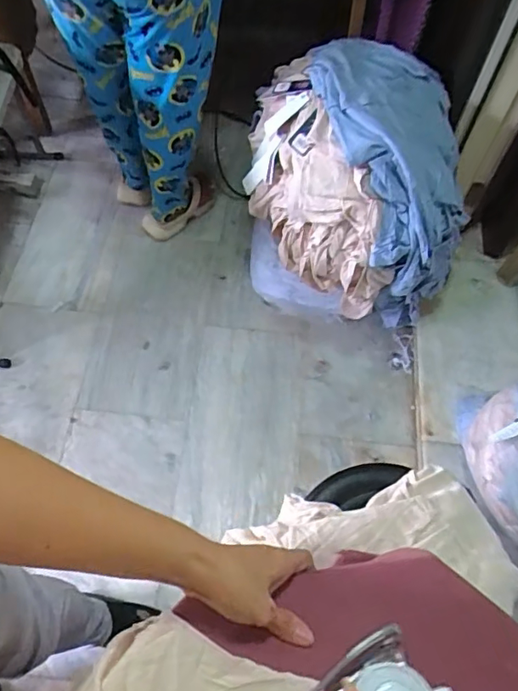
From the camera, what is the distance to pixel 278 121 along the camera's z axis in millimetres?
1259

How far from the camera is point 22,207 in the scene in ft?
5.692

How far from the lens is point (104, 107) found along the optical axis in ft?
4.590

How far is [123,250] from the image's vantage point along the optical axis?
1.647 m

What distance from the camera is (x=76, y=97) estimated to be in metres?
1.954

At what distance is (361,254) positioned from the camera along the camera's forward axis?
1.205m

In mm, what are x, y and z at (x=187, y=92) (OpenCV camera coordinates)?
(-167, -589, 1259)

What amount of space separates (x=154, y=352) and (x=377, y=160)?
2.519 feet

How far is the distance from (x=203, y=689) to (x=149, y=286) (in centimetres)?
127.9

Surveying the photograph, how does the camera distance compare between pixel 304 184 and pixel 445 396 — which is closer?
pixel 304 184

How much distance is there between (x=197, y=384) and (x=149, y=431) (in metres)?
0.177

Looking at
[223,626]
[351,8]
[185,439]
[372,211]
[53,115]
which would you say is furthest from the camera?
[53,115]

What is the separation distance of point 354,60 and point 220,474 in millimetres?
1025

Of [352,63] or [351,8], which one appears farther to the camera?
[351,8]

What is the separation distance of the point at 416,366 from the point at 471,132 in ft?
1.995

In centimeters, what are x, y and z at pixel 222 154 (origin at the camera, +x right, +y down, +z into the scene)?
(-13.3, -68.5, 194.7)

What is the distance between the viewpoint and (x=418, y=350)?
1461mm

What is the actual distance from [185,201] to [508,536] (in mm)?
1232

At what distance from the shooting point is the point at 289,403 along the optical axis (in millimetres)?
1471

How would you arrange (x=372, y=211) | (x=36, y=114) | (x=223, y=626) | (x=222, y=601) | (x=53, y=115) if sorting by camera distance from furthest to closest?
(x=53, y=115)
(x=36, y=114)
(x=372, y=211)
(x=223, y=626)
(x=222, y=601)

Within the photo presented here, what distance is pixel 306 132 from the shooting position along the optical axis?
1.174 metres

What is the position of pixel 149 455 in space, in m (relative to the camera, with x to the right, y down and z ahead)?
(-0.280, 0.282, 1.388)
